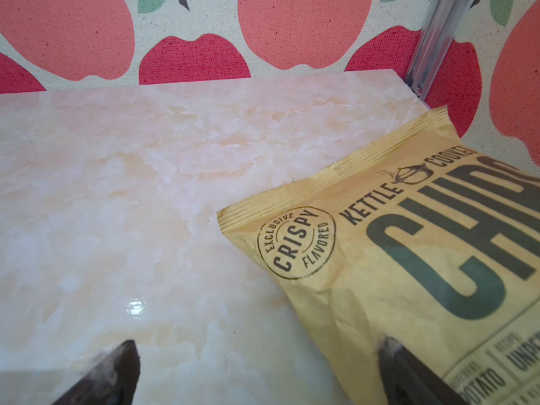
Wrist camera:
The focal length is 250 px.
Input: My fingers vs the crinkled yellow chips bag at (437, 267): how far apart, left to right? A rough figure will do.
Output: My estimate is 77 mm right.
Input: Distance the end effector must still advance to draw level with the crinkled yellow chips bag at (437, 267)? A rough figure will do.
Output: Roughly 23 mm ahead of the tips.
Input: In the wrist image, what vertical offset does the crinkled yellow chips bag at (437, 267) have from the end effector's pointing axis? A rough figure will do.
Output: Target offset 23 mm up.
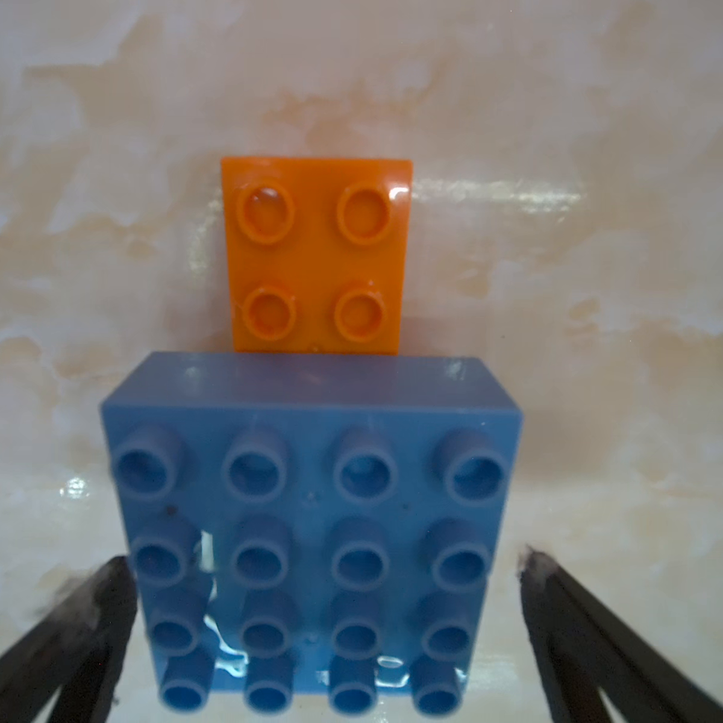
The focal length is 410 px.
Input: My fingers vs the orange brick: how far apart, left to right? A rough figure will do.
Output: My estimate is 1 mm left.
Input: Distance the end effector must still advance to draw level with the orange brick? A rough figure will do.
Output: Roughly 13 mm ahead of the tips.
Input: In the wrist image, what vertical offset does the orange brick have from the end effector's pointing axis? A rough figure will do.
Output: Target offset 69 mm up.
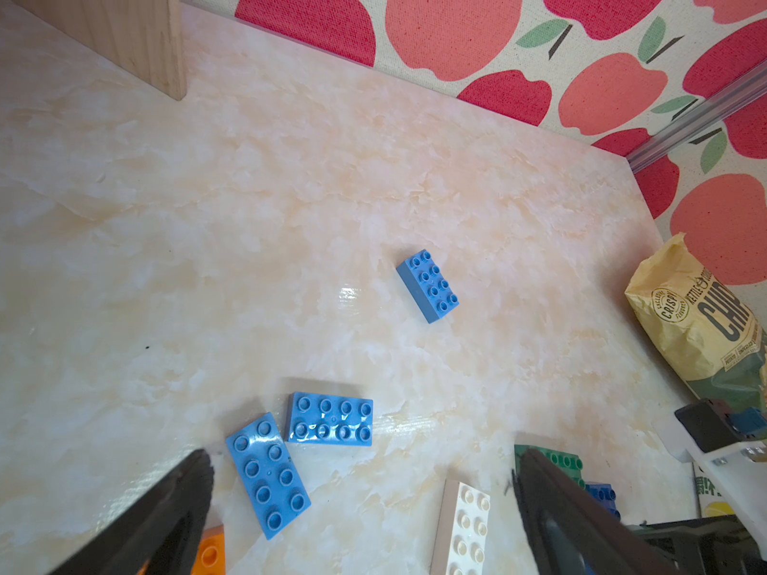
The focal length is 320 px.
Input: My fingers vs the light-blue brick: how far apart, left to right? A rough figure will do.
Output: My estimate is 66 mm left.
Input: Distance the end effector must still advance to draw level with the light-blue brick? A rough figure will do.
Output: Roughly 72 mm ahead of the tips.
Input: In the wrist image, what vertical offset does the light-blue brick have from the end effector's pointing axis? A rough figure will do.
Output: Target offset 113 mm down.
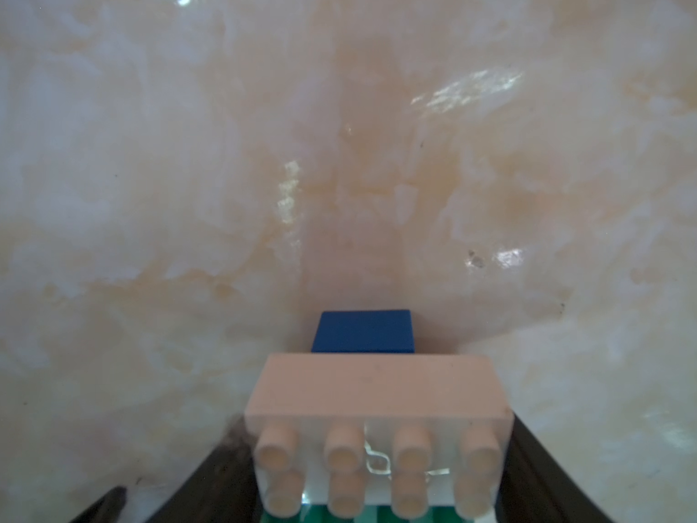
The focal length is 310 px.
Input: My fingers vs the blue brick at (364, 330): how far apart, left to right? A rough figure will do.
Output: My estimate is 3 mm left.
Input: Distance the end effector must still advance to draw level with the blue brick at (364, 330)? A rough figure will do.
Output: Roughly 16 mm ahead of the tips.
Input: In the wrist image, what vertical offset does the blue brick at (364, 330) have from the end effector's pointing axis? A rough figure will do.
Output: Target offset 20 mm up.
